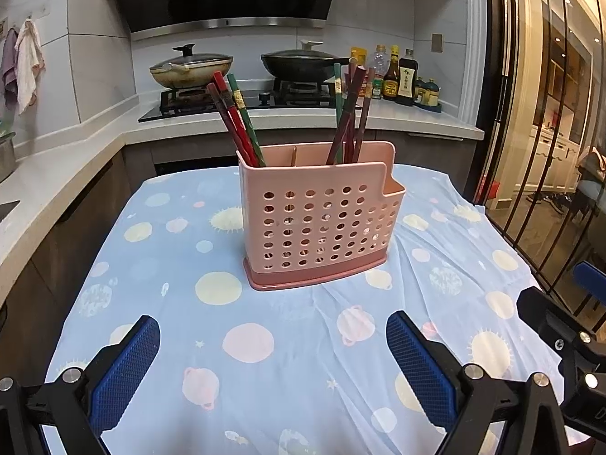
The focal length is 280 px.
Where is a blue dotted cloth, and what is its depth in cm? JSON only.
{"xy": [276, 399], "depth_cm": 20.7}
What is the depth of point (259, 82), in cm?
117.7
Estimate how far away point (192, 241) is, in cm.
38.0
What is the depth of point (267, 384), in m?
0.219
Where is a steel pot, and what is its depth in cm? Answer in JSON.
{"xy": [190, 70], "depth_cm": 79.5}
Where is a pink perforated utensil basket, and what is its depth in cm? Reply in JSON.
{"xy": [316, 222], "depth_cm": 27.1}
